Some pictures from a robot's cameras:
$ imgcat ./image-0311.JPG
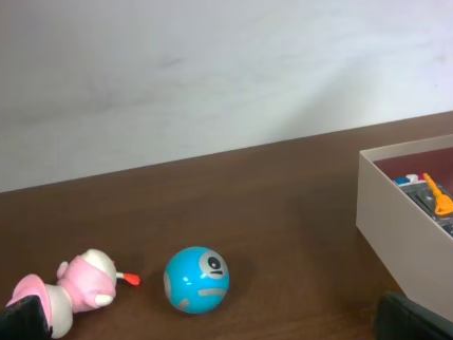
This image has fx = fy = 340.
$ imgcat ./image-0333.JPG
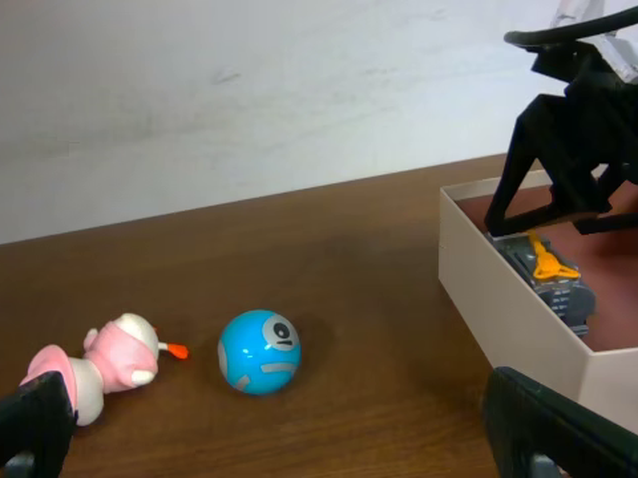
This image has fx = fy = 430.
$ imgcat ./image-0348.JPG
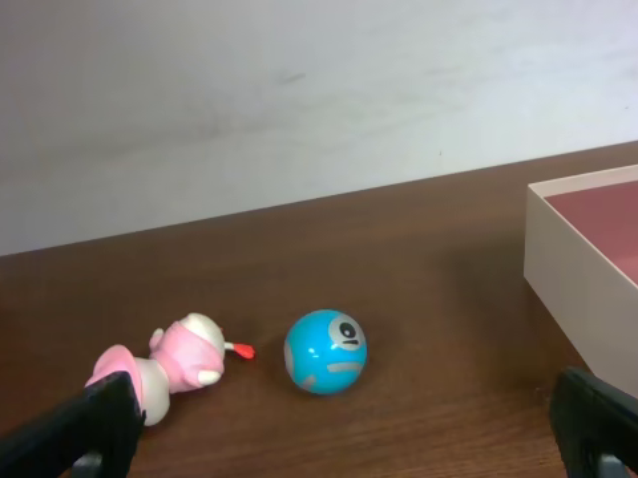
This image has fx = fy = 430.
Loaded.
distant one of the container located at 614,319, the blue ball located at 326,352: blue ball
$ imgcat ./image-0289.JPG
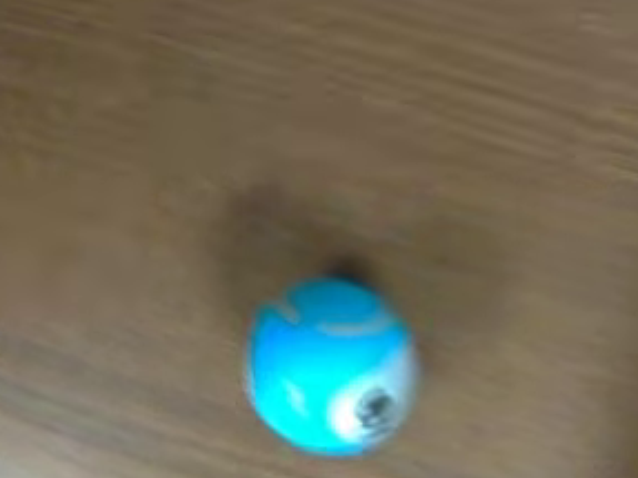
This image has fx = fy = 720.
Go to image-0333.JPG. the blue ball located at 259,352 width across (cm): 6
